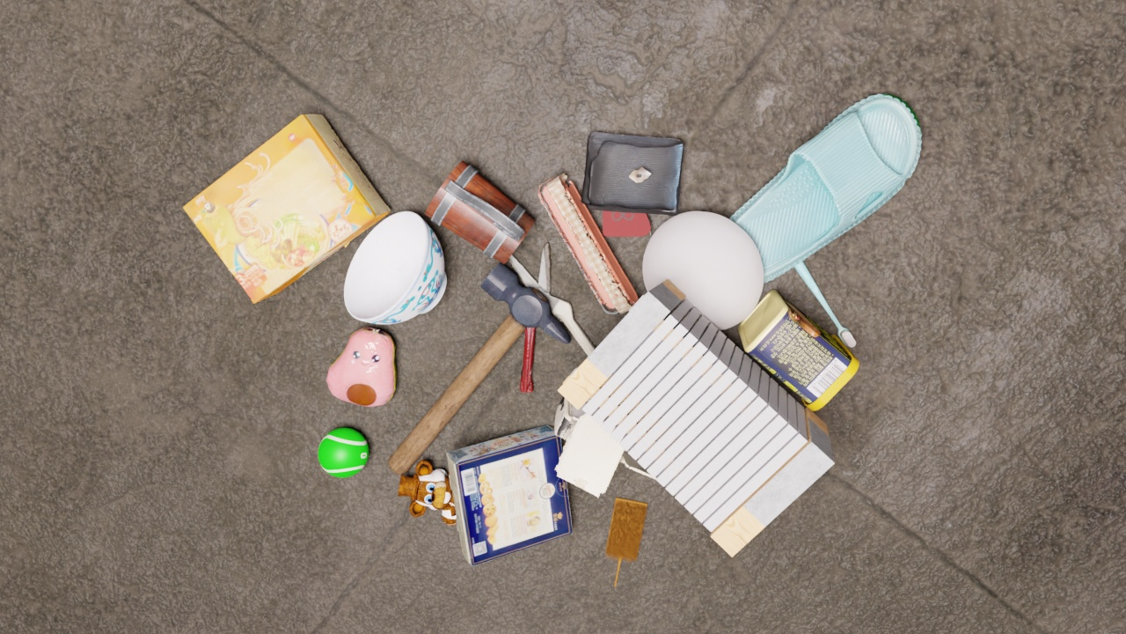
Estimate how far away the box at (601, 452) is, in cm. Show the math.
Edges: (565, 399), (641, 475)
Physical span: about 12.7 cm
Span in pixels = sqrt((641 - 565)^2 + (475 - 399)^2) = 107 px
Focal length: about 810 px
Depth = focal length * physical span / span in pixels = 810 * 12.7 / 107 = 96.1 cm
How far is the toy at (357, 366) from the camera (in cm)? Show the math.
Edges: (362, 327), (362, 406)
Physical span: about 10.2 cm
Span in pixels = 406 - 327 = 79 px
Depth = focal length * physical span / span in pixels = 810 * 10.2 / 79 = 104.6 cm
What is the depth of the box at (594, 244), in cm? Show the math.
Edges: (549, 179), (625, 312)
Physical span: about 18.5 cm
Span in pixels = sqrt((625 - 549)^2 + (312 - 179)^2) = 153 px
Depth = focal length * physical span / span in pixels = 810 * 18.5 / 153 = 97.9 cm
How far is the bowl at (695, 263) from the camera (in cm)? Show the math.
Edges: (651, 234), (762, 292)
Physical span: about 14.7 cm
Span in pixels = sqrt((762 - 651)^2 + (292 - 234)^2) = 125 px
Depth = focal length * physical span / span in pixels = 810 * 14.7 / 125 = 95.3 cm
